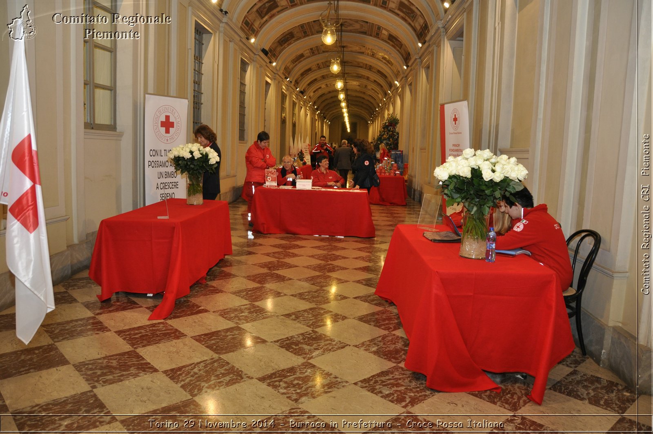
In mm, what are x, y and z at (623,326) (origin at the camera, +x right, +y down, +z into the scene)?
(1882, 695, 3045)

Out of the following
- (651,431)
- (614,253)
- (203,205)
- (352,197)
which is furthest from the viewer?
(352,197)

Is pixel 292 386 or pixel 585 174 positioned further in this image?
pixel 585 174

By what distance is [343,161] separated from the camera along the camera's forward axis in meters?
11.6

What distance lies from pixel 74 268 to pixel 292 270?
7.43ft

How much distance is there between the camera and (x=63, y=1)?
4.52 m

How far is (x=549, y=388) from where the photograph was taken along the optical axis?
9.50ft

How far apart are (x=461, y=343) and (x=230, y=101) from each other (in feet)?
32.0

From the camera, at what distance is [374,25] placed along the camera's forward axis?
49.4 feet

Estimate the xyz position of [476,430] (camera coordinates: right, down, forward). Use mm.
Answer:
(749, 1066, 2402)

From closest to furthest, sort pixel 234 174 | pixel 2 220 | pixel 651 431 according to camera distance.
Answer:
pixel 651 431 < pixel 2 220 < pixel 234 174

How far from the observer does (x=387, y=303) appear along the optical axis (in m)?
4.43

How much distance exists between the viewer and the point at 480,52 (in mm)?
7355

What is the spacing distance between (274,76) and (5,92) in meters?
13.8

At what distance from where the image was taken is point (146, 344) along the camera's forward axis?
3312 millimetres

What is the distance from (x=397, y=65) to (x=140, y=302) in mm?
15006

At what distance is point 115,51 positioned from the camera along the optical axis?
19.7 ft

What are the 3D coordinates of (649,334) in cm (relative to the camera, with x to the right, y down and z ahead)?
(185, 67, 276)

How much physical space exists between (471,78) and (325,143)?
25.5ft

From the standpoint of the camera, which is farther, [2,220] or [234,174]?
[234,174]

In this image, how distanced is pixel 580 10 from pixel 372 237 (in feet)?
14.7

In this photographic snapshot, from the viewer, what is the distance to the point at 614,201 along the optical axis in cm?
314

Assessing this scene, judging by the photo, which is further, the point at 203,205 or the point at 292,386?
the point at 203,205
